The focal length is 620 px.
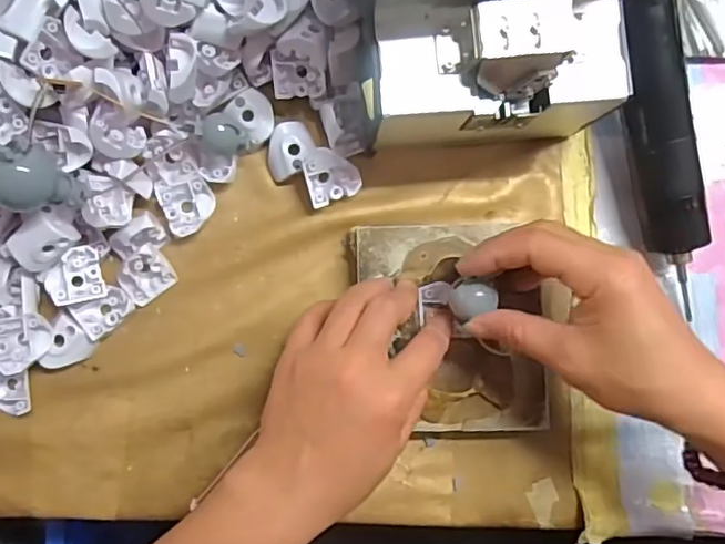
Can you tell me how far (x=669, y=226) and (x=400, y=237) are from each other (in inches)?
5.99

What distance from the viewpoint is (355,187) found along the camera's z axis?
0.37m

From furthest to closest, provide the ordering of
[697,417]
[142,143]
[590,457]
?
[590,457]
[142,143]
[697,417]

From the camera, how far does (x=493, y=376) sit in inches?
14.19

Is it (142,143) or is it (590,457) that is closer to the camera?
(142,143)

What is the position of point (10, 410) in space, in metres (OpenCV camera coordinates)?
(-0.212, 0.084, 0.360)

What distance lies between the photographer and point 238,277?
0.38 metres

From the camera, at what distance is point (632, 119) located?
369 mm

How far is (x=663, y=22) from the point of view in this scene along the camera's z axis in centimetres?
35.1

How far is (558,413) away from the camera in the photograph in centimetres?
38.3

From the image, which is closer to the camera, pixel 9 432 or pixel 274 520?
pixel 274 520

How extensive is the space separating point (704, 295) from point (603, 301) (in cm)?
15.1

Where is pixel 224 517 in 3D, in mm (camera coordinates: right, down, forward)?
(-64, 113, 287)

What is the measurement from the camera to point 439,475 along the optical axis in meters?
0.38

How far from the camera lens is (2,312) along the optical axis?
356mm

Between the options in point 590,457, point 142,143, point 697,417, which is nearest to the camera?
point 697,417

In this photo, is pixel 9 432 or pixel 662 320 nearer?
pixel 662 320

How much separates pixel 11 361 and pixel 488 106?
0.30 metres

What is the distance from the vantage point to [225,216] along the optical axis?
37.9 cm

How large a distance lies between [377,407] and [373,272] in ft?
0.30

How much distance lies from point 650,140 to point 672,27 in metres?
0.06

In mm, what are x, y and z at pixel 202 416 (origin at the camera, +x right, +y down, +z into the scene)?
(-97, 87, 372)

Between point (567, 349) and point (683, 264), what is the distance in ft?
0.45
